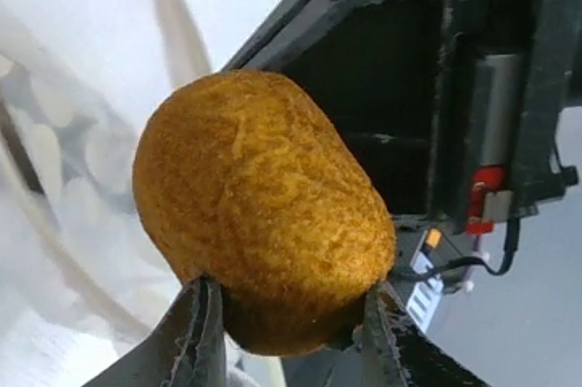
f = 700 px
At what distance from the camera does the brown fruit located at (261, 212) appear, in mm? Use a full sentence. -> In this image, the depth of the brown fruit located at (261, 212) is roughly 133 mm.
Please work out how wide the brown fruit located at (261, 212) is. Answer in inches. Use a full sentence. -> From the image, the width of the brown fruit located at (261, 212) is estimated at 1.7 in.
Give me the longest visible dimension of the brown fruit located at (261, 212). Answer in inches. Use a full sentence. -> The longest side of the brown fruit located at (261, 212) is approximately 2.4 in.
